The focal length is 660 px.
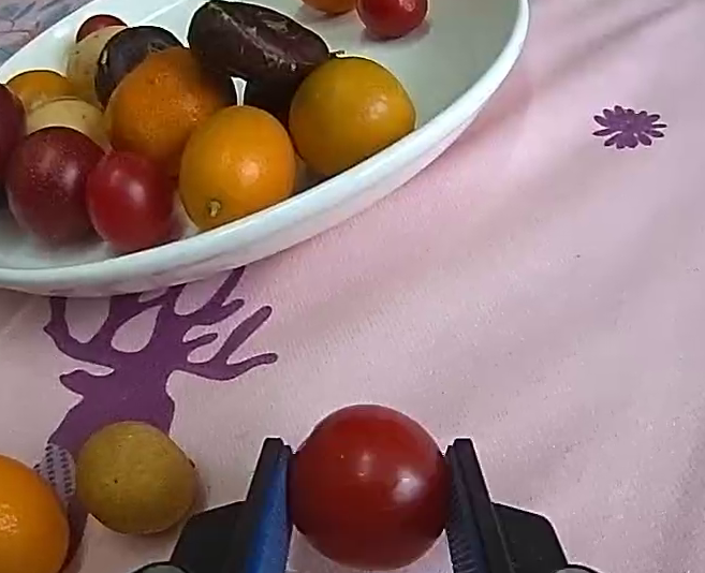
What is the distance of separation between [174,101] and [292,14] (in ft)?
0.431

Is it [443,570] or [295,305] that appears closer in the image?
[443,570]

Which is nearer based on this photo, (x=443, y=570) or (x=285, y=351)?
(x=443, y=570)

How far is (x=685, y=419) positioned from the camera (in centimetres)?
13.8

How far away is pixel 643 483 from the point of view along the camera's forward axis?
0.131 meters

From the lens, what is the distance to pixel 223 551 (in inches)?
3.39

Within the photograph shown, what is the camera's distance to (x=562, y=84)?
9.16 inches

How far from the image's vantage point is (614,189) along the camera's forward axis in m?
0.190

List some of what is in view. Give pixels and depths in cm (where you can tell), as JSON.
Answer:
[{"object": "brown round fruit", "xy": [136, 478], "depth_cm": 13.8}, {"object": "white plate", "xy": [473, 76]}]

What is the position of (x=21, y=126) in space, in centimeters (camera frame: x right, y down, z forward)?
(-11.7, -5.6, 20.8)

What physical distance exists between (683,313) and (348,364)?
89 mm

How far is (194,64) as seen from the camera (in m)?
0.205

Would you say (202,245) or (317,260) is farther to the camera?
(317,260)

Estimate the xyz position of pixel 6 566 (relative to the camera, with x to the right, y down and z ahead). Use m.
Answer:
(-0.079, 0.063, 0.127)

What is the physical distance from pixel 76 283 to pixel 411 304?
0.090 meters

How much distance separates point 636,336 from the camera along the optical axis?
15.6 centimetres

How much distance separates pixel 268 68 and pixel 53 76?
0.127 m

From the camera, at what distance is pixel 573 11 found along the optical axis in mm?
268
